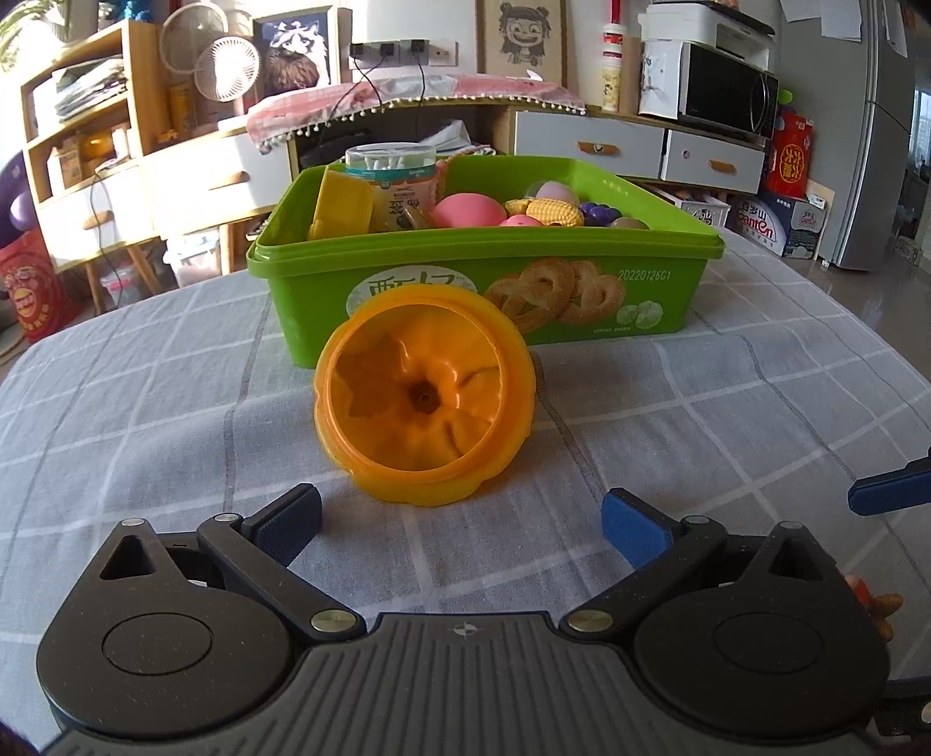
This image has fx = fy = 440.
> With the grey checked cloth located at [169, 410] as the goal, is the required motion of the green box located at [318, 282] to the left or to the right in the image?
Left.
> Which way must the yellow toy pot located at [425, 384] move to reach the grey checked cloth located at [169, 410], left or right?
Left.
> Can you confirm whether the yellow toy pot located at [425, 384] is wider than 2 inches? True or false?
True.
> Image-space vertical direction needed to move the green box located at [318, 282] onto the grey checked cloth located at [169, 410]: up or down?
Down.
